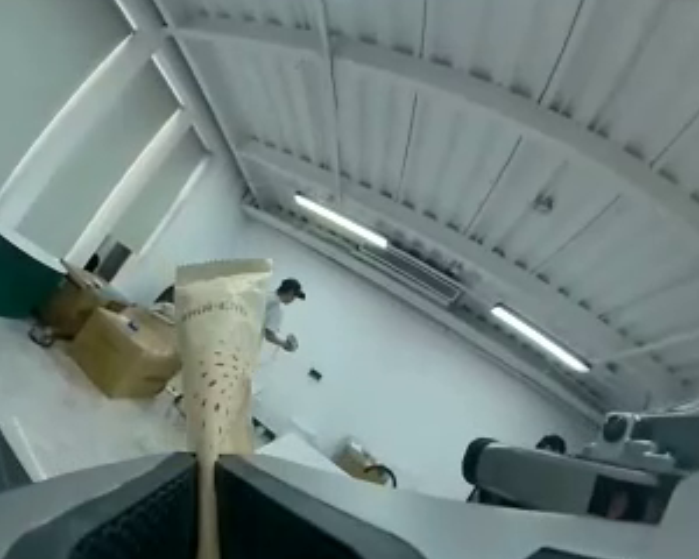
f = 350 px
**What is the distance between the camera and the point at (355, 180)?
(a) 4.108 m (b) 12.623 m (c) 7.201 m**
(a) 4.108 m

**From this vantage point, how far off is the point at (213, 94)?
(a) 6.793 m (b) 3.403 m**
(b) 3.403 m

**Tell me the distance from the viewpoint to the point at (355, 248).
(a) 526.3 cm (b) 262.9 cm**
(a) 526.3 cm

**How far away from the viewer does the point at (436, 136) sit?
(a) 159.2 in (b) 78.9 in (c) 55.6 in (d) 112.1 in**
(d) 112.1 in

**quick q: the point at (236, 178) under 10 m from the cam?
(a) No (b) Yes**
(b) Yes

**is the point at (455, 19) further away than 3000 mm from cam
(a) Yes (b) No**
(b) No

